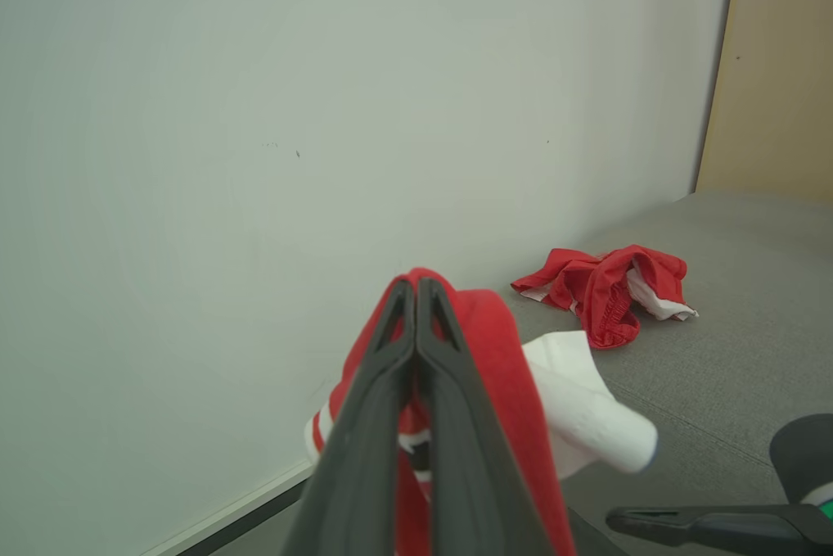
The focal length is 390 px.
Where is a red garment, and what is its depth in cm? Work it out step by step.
Location: (587, 284)
Edges: (602, 255), (606, 348)
Size in pixels = sqrt((606 - 602)^2 + (348 - 255)^2) = 93 px
Actual size ≈ 12.0 cm
Distance from the camera = focal length * actual size / size in pixels = 390 * 12.0 / 93 = 50.3 cm
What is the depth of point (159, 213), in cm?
46.0
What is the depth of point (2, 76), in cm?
34.5
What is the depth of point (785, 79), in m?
1.027
